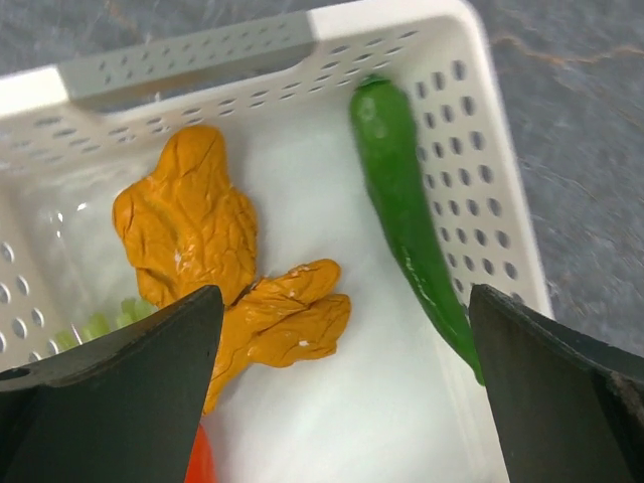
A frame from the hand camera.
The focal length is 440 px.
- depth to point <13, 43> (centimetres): 20
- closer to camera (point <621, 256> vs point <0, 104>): point <0, 104>
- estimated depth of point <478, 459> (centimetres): 26
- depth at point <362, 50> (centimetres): 18
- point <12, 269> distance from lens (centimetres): 19
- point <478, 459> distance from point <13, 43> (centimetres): 33
